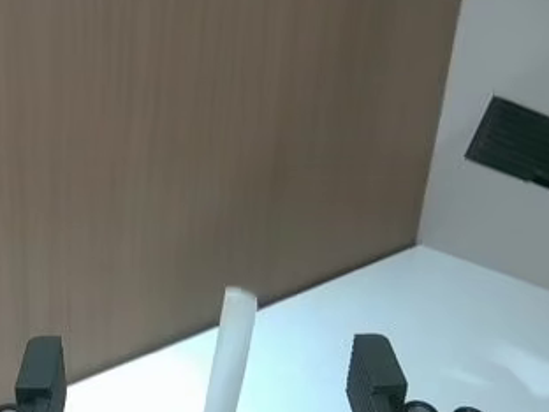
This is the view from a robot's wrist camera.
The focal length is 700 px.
Measured in 3D, the distance from the point at column 73, row 60 to the point at column 192, row 58 is 10.3 centimetres.
For the point at column 358, row 222 versus the point at column 106, row 16, closer to the camera is the point at column 106, row 16.
The vector from the point at column 106, row 16 to the point at column 504, row 264 has a length of 57.0 centimetres.
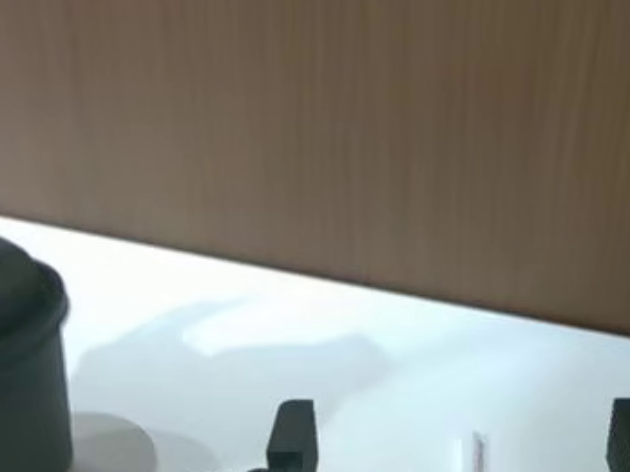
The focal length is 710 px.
Measured in 3D, the distance from the point at column 96, row 18 to the point at column 364, row 293 is 25.1 centimetres.
For the point at column 326, row 445 versus the point at column 402, row 324, closer to the camera is the point at column 326, row 445.
The vector from the point at column 402, row 324 to the point at column 183, row 380 has a length of 13.4 centimetres.
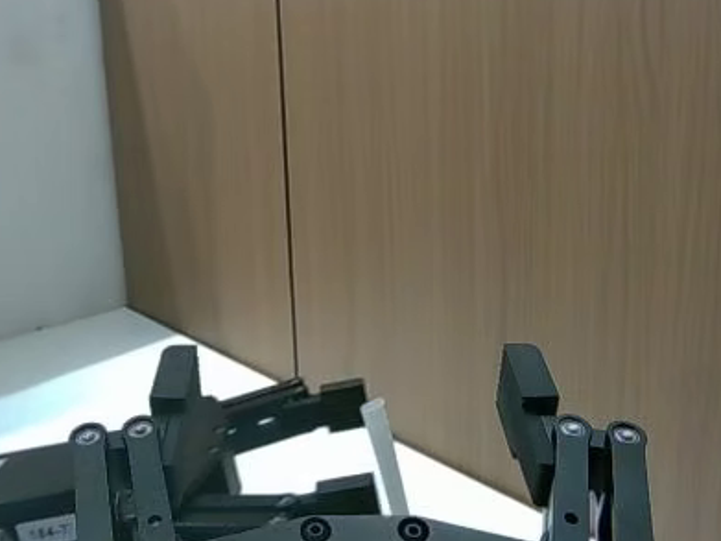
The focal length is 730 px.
Measured in 3D, the distance from the point at column 508, row 189 to the point at column 696, row 442 is 19.4 centimetres.
For the point at column 618, row 198 versus the point at column 294, row 0, closer to the camera is the point at column 618, row 198.
The vector from the point at column 469, row 514 to the point at column 644, row 52 has a length of 34.1 centimetres.
